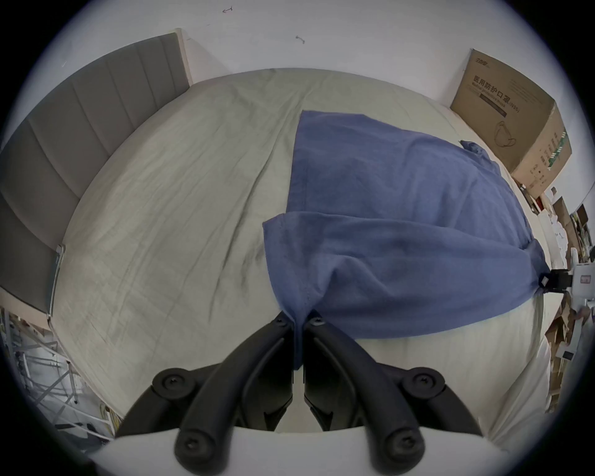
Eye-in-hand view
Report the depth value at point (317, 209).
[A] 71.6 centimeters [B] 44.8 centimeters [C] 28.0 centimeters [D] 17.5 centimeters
D

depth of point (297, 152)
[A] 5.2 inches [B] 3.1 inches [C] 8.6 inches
C

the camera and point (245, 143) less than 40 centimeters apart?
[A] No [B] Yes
B

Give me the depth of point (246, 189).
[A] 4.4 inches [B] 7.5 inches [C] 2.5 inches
B

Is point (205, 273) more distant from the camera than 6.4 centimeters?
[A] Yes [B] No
A

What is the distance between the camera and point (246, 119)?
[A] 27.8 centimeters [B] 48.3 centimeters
A

